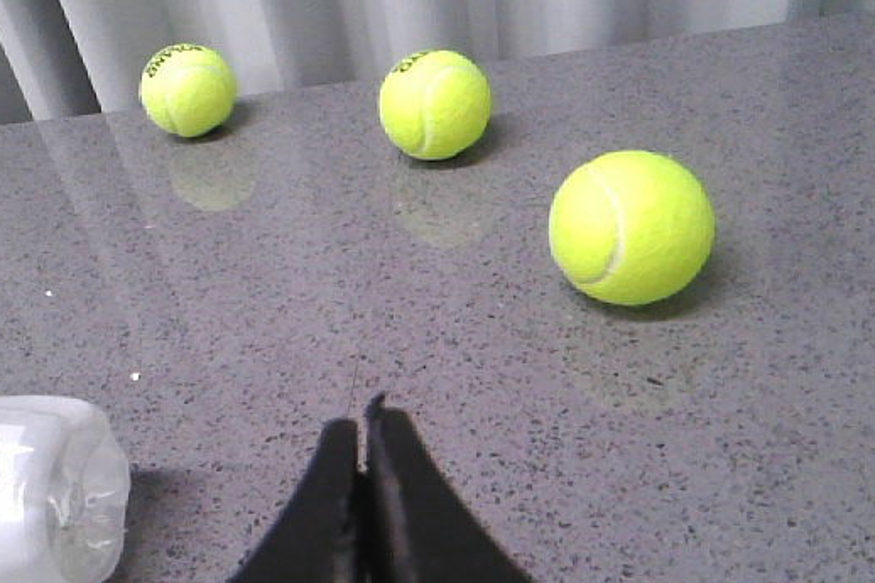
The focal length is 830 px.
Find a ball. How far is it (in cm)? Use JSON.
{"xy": [630, 213], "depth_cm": 33.5}
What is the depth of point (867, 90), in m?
0.49
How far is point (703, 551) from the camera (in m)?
0.26
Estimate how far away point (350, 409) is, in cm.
34.7
